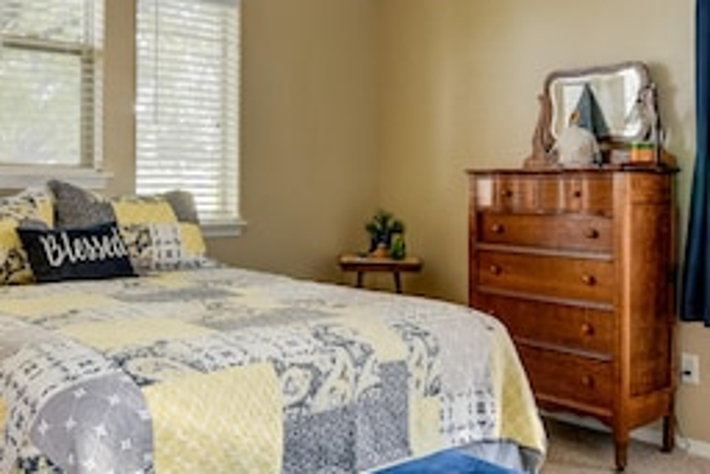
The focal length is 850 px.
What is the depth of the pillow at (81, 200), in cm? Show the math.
Edge pixels: (51, 203), (113, 203)
True size ≈ 27.0 cm
Size in pixels = 113 - 51 = 62 px
Distance = focal length · true size / size in pixels = 850 · 27.0 / 62 = 370.2 cm
